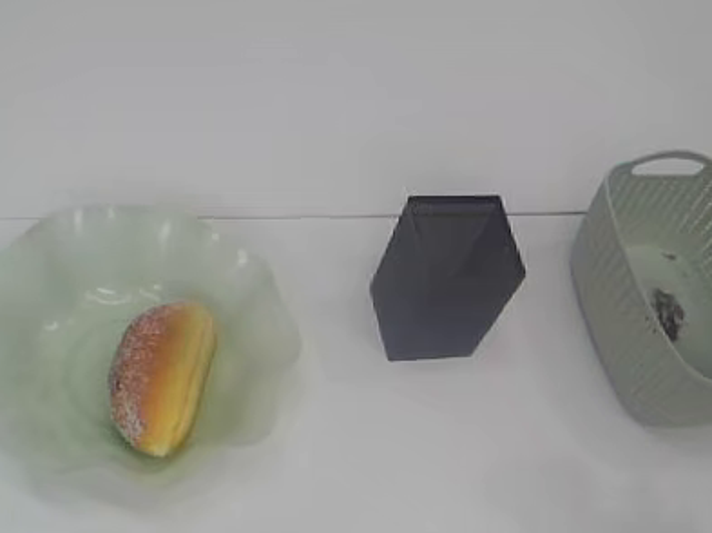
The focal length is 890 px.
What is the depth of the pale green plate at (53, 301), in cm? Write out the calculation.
True size ≈ 18.8 cm
Opposite edges: (118, 465), (142, 206)
Size in pixels = √((142 − 118)² + (465 − 206)²) = 260 px
Depth = focal length × true size / size in pixels = 890 × 18.8 / 260 = 64.4 cm
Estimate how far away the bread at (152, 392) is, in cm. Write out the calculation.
True size ≈ 10.5 cm
Opposite edges: (136, 449), (179, 302)
Size in pixels = √((179 − 136)² + (449 − 302)²) = 153 px
Depth = focal length × true size / size in pixels = 890 × 10.5 / 153 = 61.1 cm
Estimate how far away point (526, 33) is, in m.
0.917
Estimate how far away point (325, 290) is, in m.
0.708
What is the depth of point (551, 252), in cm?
77.9
